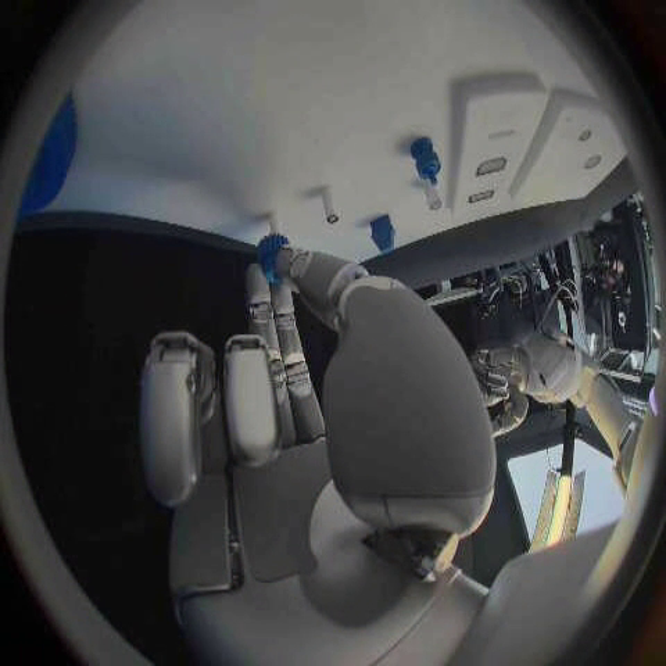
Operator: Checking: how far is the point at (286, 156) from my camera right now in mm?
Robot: 77 millimetres.
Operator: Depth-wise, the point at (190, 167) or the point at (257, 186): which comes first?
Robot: The point at (190, 167).
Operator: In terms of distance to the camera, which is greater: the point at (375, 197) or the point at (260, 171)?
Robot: The point at (375, 197).
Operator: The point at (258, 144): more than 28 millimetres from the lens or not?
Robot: Yes.
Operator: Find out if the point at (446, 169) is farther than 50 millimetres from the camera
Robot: Yes.
